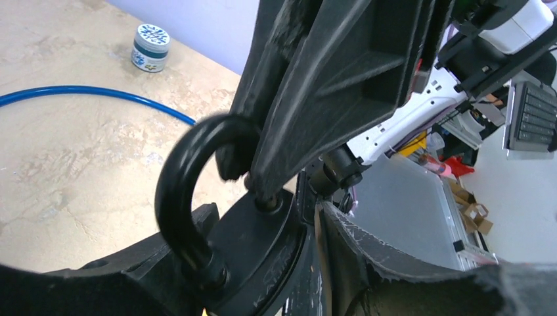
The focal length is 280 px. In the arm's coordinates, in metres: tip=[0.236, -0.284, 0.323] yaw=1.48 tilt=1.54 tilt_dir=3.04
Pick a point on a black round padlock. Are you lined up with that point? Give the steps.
Black round padlock: pixel (263, 247)
Spot straight below the gripper: (268, 208)
Offset right in the picture ≈ -0.016 m
Offset up in the picture ≈ -0.037 m
Picture right, in the arm's axes = (cos(yaw), sin(yaw)) = (cos(1.48), sin(1.48)) = (0.091, 0.996)
Picture up, in the arm's axes = (-sin(yaw), cos(yaw)) = (-0.996, 0.091)
Move = offset right × picture right + offset up × picture up = -0.016 × (0.091, 0.996) + (-0.037) × (-0.996, 0.091) = (0.035, -0.019) m
Target = tip + move = (0.236, -0.284) + (0.035, -0.019) = (0.271, -0.303) m
Length of the move = √(0.035² + (-0.019)²) = 0.040 m
Lined up (within 0.02 m)? 0.040 ≥ 0.02, so no
